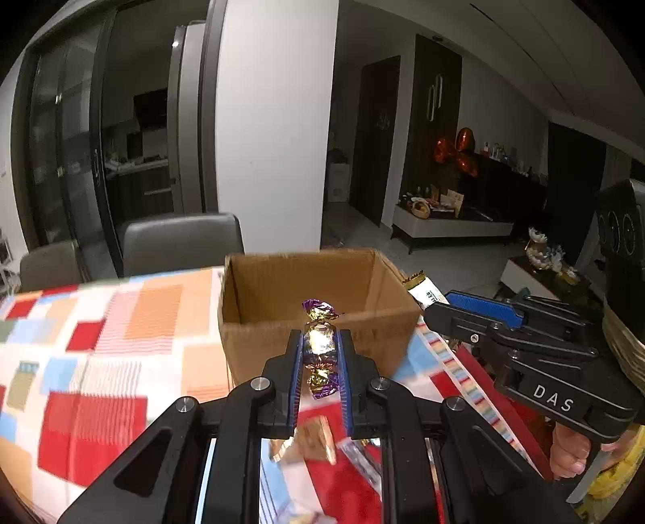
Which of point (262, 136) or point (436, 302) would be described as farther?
point (262, 136)

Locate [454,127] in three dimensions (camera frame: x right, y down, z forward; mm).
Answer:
(1478, -1612, 2071)

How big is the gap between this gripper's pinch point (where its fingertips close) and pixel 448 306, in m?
0.077

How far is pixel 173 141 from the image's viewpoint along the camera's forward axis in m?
1.147

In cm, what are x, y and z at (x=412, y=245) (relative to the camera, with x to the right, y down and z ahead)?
(94.1, -28.9, 238.2)

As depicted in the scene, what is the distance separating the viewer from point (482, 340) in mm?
103

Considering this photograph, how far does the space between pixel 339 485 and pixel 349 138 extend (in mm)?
3804

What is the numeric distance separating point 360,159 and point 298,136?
2225mm

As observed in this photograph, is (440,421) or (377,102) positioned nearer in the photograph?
(440,421)

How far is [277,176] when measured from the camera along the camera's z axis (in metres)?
1.253

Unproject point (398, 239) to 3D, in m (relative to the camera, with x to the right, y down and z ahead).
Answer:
(0.881, -0.384, 2.647)

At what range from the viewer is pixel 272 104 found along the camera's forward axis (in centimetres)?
101.9

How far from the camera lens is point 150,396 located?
11.08 inches

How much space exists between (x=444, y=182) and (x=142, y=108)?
398.7cm

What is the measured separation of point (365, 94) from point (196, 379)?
11.670 feet

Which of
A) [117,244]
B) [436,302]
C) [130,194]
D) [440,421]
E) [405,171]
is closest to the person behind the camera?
[440,421]

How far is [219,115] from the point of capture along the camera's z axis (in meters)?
0.972

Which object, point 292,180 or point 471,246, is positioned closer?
point 292,180

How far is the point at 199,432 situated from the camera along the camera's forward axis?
0.061m

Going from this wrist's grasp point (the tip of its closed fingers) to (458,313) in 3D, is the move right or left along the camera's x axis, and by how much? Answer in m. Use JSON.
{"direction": "right", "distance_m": 0.079}

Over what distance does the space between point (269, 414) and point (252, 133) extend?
51.28 inches

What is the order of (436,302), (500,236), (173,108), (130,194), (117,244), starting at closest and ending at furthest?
(436,302) < (173,108) < (117,244) < (130,194) < (500,236)

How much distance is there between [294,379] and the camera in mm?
86

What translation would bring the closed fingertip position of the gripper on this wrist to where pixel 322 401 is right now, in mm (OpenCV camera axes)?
(4, 147, 192)

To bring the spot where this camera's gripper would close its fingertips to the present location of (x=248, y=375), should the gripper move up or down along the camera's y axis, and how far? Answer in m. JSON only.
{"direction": "down", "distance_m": 0.087}

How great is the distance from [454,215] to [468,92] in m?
1.542

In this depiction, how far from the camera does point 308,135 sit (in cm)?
117.2
